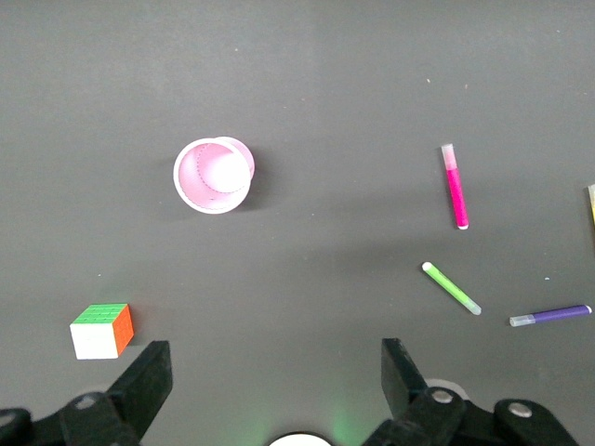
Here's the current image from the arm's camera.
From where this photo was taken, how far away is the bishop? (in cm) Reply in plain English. This image doesn't seem to have a bishop in it.
